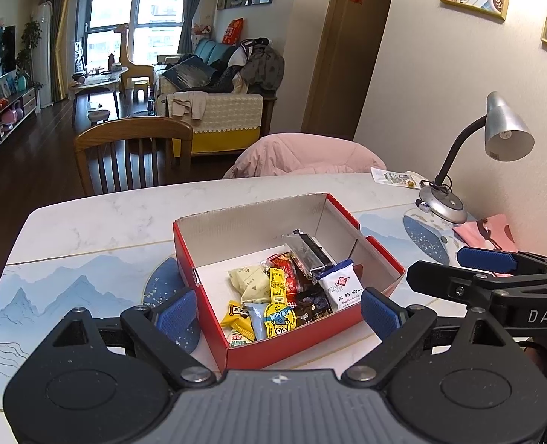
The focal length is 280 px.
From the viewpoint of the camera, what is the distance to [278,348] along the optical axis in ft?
1.008

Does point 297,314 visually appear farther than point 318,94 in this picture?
No

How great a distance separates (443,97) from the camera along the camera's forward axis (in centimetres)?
84.7

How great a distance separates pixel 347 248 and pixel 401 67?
970mm

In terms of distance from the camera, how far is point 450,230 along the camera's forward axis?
686 mm

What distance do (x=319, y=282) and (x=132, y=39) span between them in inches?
194.16

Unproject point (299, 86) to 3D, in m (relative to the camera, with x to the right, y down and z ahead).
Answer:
(0.206, -1.104, 2.102)

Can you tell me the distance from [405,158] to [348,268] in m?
0.892

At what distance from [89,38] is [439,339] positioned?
17.166ft

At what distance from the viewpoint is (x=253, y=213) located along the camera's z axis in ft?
1.488

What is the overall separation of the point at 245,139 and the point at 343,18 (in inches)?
53.20

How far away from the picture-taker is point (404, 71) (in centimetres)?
98.5

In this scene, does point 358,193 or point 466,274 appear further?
point 358,193

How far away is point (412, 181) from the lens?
848mm

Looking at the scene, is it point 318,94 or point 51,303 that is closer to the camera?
point 51,303

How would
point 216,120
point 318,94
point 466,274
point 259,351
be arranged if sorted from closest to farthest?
point 466,274 < point 259,351 < point 216,120 < point 318,94

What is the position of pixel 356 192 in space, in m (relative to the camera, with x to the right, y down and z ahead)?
(0.230, -0.083, 0.753)

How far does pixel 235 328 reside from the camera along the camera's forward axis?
1.205 feet

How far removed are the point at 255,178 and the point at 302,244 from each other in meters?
0.309

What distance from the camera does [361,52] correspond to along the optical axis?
6.992 feet

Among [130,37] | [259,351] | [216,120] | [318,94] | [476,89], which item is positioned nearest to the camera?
[259,351]

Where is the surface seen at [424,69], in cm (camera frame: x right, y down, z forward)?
(60.0, -61.2, 89.1)

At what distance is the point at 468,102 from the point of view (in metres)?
0.755
